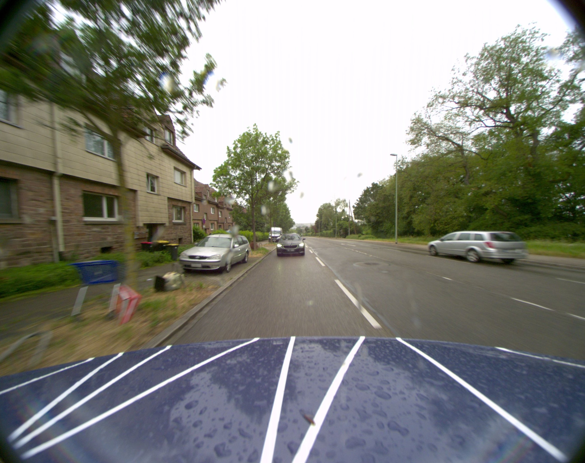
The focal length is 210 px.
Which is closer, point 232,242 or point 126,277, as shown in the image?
point 126,277

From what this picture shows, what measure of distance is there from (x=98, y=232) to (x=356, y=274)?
35.5 feet

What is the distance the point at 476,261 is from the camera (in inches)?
365

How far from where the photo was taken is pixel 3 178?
5811mm

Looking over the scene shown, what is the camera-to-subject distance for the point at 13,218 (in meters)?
6.17

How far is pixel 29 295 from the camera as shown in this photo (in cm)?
509

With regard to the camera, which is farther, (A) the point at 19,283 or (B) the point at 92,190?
(B) the point at 92,190

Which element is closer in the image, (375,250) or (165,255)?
(165,255)

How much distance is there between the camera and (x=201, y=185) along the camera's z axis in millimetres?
31286

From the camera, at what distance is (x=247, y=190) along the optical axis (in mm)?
13735

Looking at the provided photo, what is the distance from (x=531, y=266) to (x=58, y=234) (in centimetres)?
1790

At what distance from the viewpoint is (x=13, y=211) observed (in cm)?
615

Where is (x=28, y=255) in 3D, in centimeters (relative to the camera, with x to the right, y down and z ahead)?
(-815, 65, 632)

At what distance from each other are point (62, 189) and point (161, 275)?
4.54 meters

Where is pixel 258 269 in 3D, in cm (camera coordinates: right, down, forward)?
(-163, 166, 952)

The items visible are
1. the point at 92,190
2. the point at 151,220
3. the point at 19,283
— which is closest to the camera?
the point at 19,283

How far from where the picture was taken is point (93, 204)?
10612 mm

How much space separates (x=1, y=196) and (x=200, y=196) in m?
25.3

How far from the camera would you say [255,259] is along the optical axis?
12.8m

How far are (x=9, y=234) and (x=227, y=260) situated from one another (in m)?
6.06

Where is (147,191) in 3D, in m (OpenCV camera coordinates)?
(-8.39, -2.40, 11.79)

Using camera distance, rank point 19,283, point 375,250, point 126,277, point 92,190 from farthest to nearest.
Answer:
point 375,250, point 92,190, point 19,283, point 126,277

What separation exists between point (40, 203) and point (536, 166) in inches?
1322
